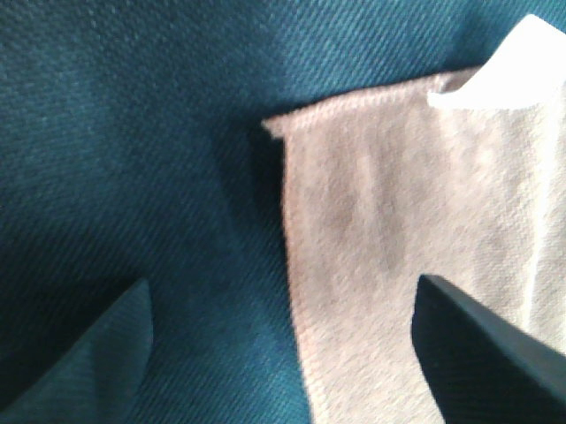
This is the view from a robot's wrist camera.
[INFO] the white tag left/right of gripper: right
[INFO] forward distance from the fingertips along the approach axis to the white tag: 30 mm
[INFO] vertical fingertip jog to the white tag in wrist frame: up: 60 mm
